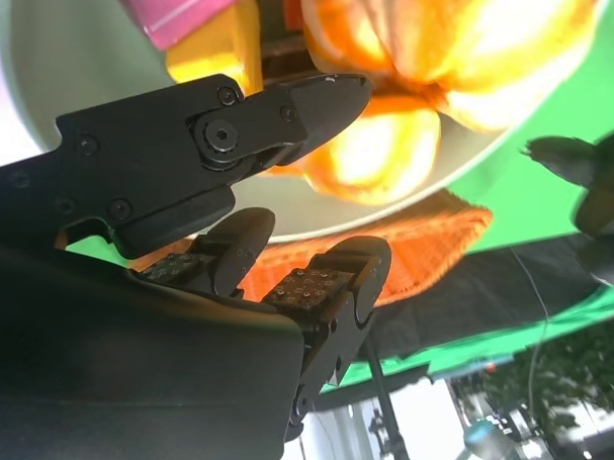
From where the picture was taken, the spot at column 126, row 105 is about 73 mm away.
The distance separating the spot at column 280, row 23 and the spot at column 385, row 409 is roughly 784 mm.
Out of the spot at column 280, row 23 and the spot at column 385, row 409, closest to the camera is the spot at column 280, row 23.
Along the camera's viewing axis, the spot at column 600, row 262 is 198 mm out.
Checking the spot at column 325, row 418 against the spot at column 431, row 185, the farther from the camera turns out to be the spot at column 325, row 418.
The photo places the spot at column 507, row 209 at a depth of 497 mm.
